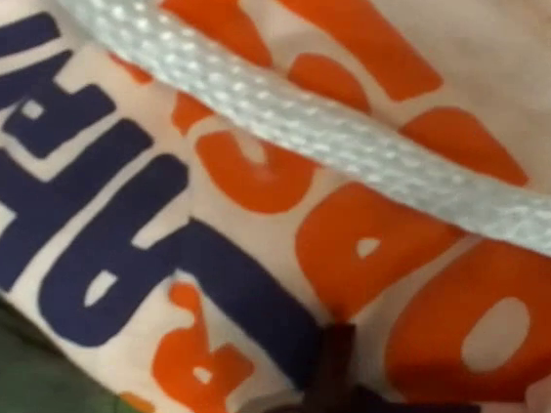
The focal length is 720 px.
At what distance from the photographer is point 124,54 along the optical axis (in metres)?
0.16

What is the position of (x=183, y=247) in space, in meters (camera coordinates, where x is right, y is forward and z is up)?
(-0.019, 0.160, -0.009)

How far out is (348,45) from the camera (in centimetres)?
15.5

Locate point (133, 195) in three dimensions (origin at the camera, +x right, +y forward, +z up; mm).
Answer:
(-30, 163, 2)

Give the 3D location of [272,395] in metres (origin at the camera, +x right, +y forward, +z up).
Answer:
(-0.001, 0.153, -0.040)

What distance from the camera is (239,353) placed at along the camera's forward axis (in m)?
0.15

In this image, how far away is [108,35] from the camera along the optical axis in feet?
0.53

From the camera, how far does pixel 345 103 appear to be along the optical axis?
157mm

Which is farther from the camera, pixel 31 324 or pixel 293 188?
pixel 31 324

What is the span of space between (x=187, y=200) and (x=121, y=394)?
1.94 inches

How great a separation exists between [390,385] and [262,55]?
0.08 m

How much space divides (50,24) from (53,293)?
0.06 meters

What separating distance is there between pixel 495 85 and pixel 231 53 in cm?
5.7

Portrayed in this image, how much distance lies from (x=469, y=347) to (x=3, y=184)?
10.6 centimetres

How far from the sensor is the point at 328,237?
0.501ft

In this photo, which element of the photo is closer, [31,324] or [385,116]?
[385,116]

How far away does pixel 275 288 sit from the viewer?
0.499 ft

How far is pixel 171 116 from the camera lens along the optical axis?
16.7cm

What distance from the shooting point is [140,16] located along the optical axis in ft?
0.53

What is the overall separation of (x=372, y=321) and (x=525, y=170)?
0.158 ft
